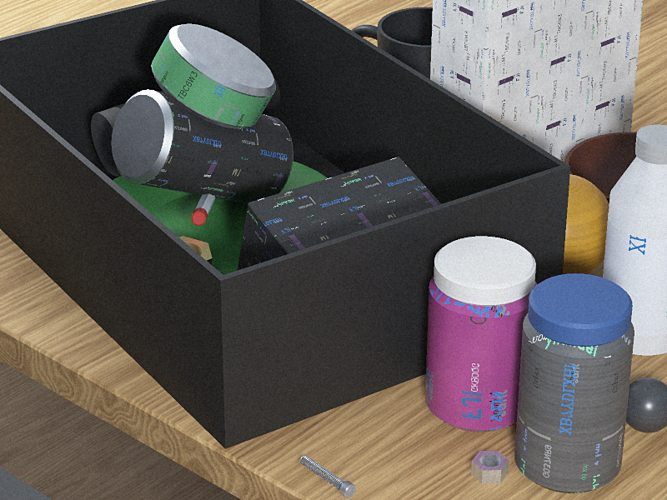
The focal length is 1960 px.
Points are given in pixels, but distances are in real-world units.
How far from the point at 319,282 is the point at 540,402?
0.502 feet

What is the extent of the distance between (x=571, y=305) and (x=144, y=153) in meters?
0.370

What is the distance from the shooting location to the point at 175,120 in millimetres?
1342

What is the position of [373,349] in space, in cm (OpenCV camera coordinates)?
(2.5, 6.2, 122.8)

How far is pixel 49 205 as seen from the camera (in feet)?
4.360

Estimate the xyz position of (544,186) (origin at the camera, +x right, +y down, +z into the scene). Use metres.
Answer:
(0.135, -0.041, 1.251)

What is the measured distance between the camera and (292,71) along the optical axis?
152.1cm

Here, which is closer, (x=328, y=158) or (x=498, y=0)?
(x=498, y=0)

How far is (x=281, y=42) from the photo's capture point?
4.999ft

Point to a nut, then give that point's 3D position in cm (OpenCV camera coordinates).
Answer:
(489,467), at (9.3, 12.9, 116.2)

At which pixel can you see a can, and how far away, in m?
[213, 76], 1.338 m

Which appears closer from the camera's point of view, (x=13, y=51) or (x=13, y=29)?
(x=13, y=51)

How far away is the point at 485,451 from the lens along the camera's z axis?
1176 millimetres

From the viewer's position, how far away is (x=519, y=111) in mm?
1439

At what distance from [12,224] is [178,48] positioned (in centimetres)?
18.1

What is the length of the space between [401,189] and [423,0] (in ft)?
1.691

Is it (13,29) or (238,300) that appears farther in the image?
(13,29)

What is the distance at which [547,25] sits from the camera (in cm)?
142.0

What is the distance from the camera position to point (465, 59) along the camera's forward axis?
4.620 feet
